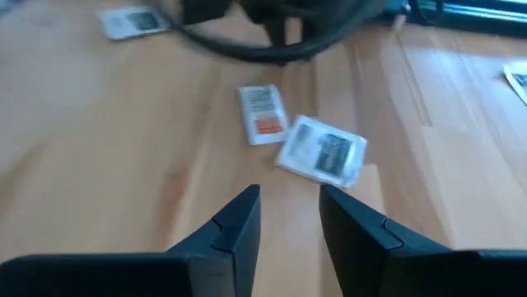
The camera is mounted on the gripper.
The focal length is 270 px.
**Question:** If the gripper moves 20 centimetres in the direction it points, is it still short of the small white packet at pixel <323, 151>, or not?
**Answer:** no

